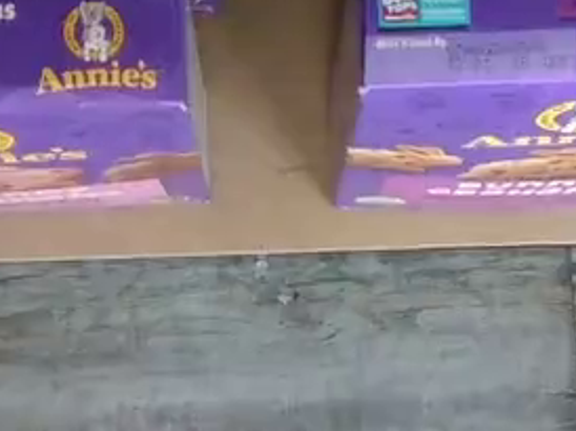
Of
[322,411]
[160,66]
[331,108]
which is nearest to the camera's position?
[160,66]

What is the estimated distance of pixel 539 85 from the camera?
339 millimetres

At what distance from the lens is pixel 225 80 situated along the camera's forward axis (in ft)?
1.769

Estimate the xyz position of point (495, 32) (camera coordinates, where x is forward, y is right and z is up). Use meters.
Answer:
(0.337, 0.055, 0.048)

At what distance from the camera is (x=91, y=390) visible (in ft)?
1.928

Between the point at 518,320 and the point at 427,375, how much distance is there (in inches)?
1.97

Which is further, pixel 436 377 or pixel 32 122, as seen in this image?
pixel 436 377

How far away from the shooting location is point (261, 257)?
0.599 m

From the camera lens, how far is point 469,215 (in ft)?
1.731

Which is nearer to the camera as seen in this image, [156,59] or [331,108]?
[156,59]

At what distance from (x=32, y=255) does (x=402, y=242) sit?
0.510ft

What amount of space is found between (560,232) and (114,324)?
21.0 centimetres

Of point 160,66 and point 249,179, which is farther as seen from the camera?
point 249,179

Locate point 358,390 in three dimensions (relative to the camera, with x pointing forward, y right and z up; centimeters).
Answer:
(58.7, 3.3, -8.1)

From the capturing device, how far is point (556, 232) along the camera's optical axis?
20.99 inches

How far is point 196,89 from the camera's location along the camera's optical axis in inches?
15.60

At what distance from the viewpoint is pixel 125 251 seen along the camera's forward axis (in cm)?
53.1

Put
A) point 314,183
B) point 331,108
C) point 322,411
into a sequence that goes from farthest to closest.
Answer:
point 322,411 → point 314,183 → point 331,108

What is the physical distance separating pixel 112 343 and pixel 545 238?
206mm

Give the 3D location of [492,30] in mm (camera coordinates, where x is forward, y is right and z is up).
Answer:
(337, 54, 49)

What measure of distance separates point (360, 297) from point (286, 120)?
10.4 cm

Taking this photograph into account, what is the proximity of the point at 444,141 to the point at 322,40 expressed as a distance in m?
0.161

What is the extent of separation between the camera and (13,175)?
41.4 centimetres
